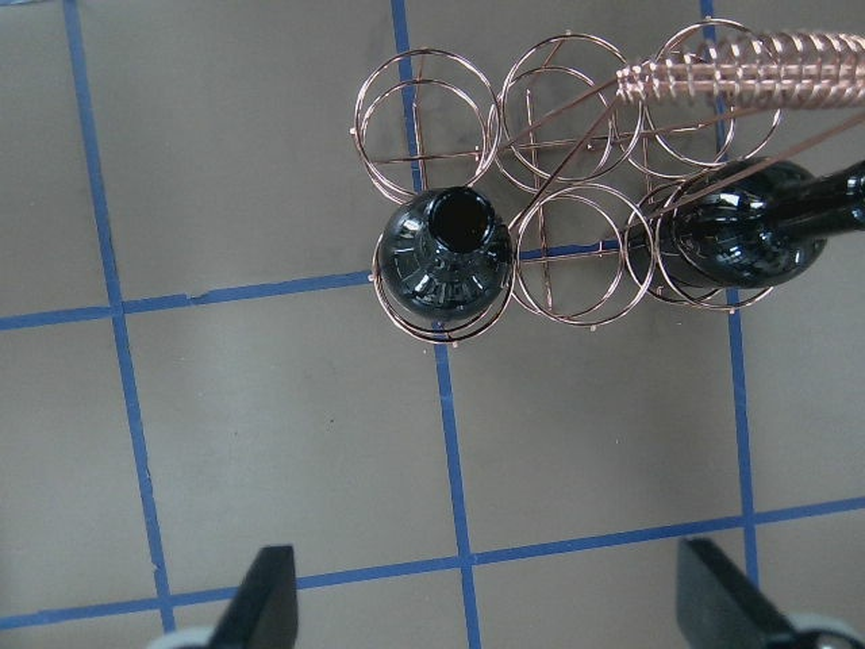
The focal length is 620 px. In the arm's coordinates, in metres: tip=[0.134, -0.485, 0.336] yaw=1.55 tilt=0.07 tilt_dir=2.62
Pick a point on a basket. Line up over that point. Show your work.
Basket: pixel (730, 62)
Going straight down, the gripper lands at: (438, 383)
Error right in the picture ≈ 0.073 m
Error up in the picture ≈ 0.131 m
Picture right, in the arm's axes = (cos(yaw), sin(yaw)) = (cos(1.55), sin(1.55)) = (0.021, 1.000)
Picture up, in the arm's axes = (-sin(yaw), cos(yaw)) = (-1.000, 0.021)
Move = error right × picture right + error up × picture up = 0.073 × (0.021, 1.000) + 0.131 × (-1.000, 0.021) = (-0.129, 0.076) m
New position = tip + move = (0.134, -0.485) + (-0.129, 0.076) = (0.005, -0.409) m
Length of the move = √((-0.129)² + 0.076²) = 0.150 m
Lined up to begin with (within 0.02 m)? 0.150 ≥ 0.02, so no
